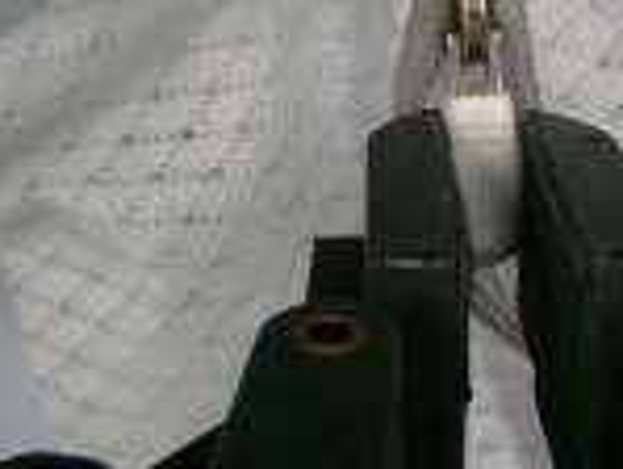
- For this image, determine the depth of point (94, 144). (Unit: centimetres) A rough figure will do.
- 12cm
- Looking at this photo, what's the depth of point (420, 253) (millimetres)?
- 75mm
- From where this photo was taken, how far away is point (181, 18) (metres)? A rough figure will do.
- 0.12m
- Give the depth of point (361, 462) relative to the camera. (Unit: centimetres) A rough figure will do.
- 6cm
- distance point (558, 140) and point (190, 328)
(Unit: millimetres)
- 81mm
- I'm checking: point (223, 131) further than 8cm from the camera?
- yes
